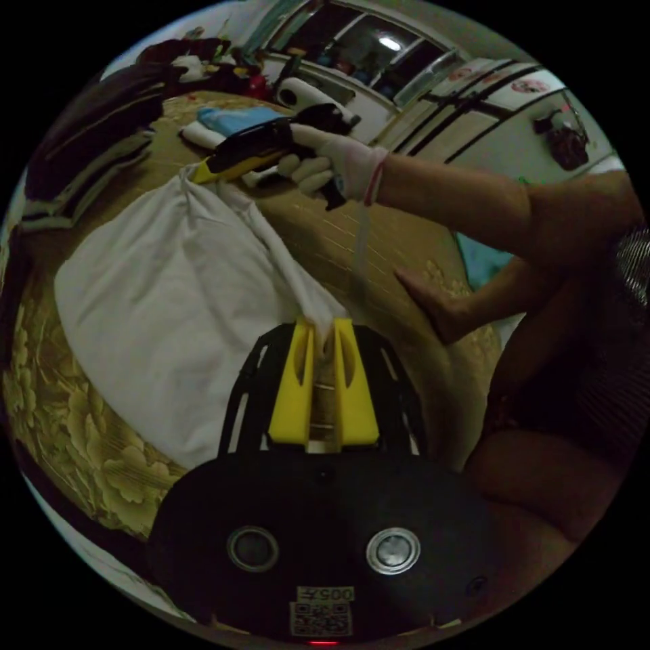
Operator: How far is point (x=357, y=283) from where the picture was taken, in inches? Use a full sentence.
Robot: The distance between the camera and point (x=357, y=283) comes out to 11.4 inches.
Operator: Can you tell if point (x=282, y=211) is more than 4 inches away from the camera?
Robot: Yes.
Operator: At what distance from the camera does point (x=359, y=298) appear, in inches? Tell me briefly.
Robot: Along the camera's viewing axis, point (x=359, y=298) is 11.0 inches out.
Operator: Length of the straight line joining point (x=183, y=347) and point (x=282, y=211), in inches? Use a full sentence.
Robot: Point (x=282, y=211) lies at a distance from point (x=183, y=347) of about 9.2 inches.
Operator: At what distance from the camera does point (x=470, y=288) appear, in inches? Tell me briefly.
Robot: In camera coordinates, point (x=470, y=288) has a depth of 27.9 inches.
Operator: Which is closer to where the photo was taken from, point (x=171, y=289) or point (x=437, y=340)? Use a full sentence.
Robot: Comparing point (x=171, y=289) with point (x=437, y=340), the nearer to the camera is point (x=171, y=289).
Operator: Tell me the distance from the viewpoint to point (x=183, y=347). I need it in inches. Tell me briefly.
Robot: The distance from the camera to point (x=183, y=347) is 5.1 inches.
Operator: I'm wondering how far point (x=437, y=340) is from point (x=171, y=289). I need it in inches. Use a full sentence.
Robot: In the real scene, point (x=171, y=289) and point (x=437, y=340) are separated by 18.2 inches, point to point.
